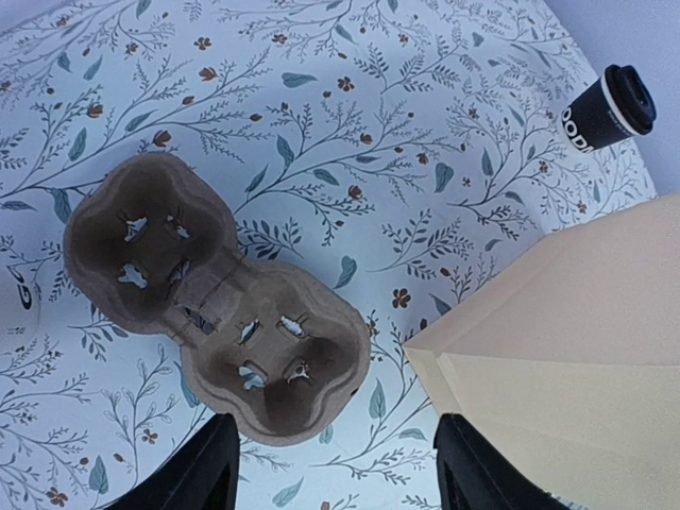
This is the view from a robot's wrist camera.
Relative to the gripper, the paper bag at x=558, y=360 is on the right.
The fingertips would draw even with the paper bag after a forward move of 3 centimeters.
